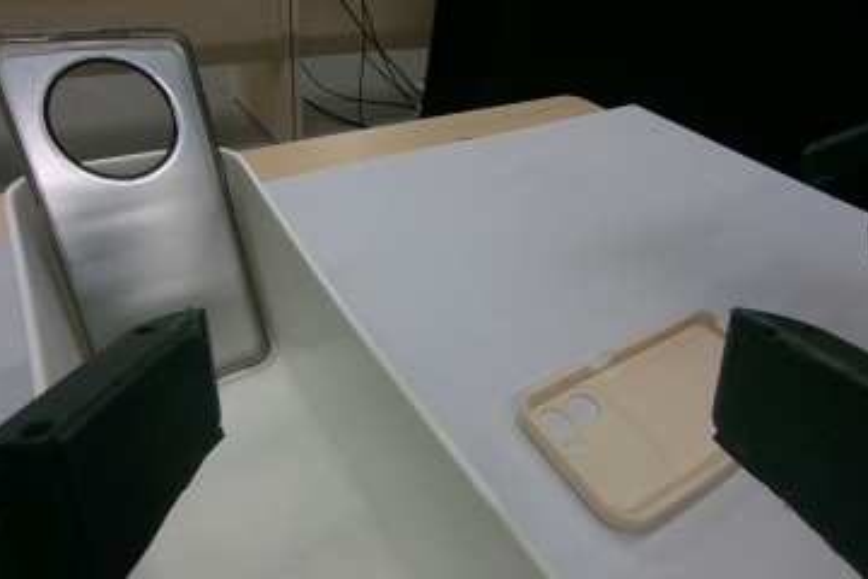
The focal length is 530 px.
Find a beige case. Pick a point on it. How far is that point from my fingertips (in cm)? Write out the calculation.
Where the fingertips would meet: pixel (468, 324), depth ~ 11.4 cm
Beige case: pixel (618, 416), depth ~ 28.3 cm
Ahead = object depth - fingertip depth = 28.3 - 11.4 = 16.9 cm
Right of the fingertips ~ 9.6 cm
Down from the fingertips ~ 6.1 cm
Total distance = sqrt(ahead**2 + right**2 + down**2) = sqrt(16.9**2 + 9.6**2 + 6.1**2) = 20.4 cm
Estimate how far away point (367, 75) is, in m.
2.002
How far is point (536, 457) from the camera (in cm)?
25.7
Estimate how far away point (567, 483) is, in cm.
24.9
